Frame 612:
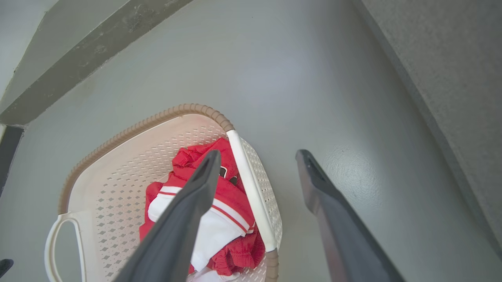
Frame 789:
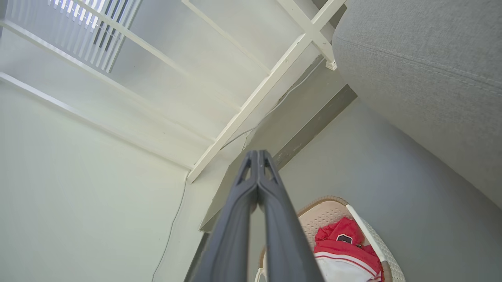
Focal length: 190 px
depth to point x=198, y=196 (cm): 96.9
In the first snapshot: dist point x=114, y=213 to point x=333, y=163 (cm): 32.3
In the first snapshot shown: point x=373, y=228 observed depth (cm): 23.2
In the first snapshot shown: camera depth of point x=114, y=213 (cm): 28.0
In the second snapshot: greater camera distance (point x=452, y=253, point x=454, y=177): point x=454, y=177
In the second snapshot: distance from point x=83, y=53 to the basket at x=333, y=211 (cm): 109.9
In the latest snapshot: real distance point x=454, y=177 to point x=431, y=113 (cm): 25.7
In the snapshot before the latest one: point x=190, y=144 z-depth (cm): 26.3
